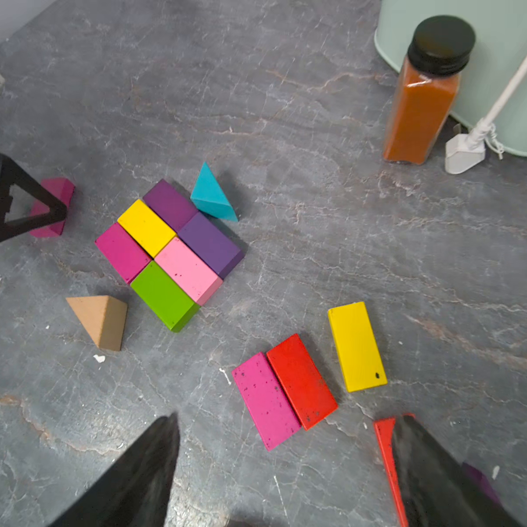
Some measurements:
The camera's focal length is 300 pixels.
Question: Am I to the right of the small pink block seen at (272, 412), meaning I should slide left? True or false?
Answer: True.

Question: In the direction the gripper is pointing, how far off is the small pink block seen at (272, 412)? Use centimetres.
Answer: Roughly 8.7 cm.

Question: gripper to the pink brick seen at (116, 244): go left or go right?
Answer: Left.

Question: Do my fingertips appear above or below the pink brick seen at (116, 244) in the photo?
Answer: Below.

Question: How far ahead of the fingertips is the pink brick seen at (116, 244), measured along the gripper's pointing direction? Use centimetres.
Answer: Roughly 19.8 cm.

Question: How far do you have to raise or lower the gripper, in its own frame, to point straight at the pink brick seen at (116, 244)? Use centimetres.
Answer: Down 2.4 cm.

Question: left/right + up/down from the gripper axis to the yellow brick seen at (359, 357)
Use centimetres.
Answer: Right 5.6 cm / down 7.4 cm.

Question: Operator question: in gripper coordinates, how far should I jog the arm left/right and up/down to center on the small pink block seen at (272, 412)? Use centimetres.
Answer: Left 1.1 cm / down 10.3 cm.

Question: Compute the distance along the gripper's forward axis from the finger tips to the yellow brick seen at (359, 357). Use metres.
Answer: Roughly 0.110 m.

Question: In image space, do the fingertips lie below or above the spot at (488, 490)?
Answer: Above.

